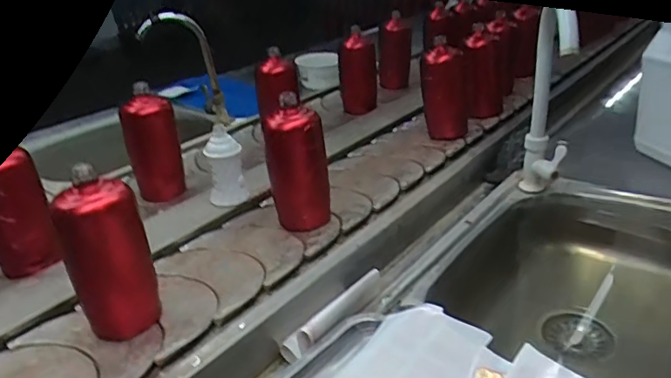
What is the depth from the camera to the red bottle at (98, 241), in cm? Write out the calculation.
Edge pixels: (80, 162), (131, 339)
Actual span parallel to the image plane ≈ 19.6 cm
Apparent span = sqrt((131 - 80)^2 + (339 - 162)^2) = 184 px
Focal length ≈ 540 px
Depth = focal length * actual span / apparent span = 540 * 19.6 / 184 = 57.5 cm
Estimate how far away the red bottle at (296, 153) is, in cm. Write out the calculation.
Edge pixels: (287, 91), (306, 231)
Actual span parallel to the image plane ≈ 20.0 cm
Apparent span = sqrt((306 - 287)^2 + (231 - 91)^2) = 141 px
Depth = focal length * actual span / apparent span = 540 * 20.0 / 141 = 76.6 cm
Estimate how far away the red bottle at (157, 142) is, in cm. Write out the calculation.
Edge pixels: (140, 81), (164, 202)
Actual span parallel to the image plane ≈ 20.5 cm
Apparent span = sqrt((164 - 140)^2 + (202 - 81)^2) = 123 px
Depth = focal length * actual span / apparent span = 540 * 20.5 / 123 = 90.0 cm
